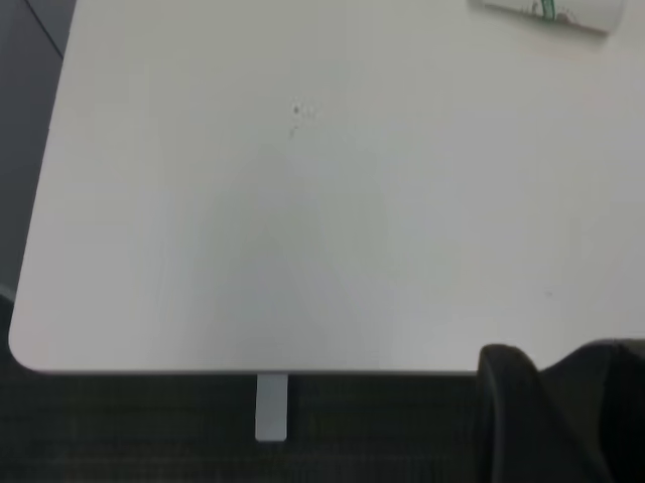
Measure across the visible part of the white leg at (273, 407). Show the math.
Physical size ~ 6.3 cm
Opposite edges: (256, 407), (287, 408)
Size in the image = sqrt((287 - 256)**2 + (408 - 407)**2) = 31 px
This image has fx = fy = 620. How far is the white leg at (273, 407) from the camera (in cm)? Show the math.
Depth = focal length * physical size / size in the image = 620 * 6.3 / 31 = 126.0 cm
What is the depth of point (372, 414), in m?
1.31
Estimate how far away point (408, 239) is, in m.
0.50
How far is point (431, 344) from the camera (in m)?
0.47
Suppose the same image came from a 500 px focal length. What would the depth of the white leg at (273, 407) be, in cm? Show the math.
Depth = focal length * physical size / size in the image = 500 * 6.3 / 31 = 101.6 cm
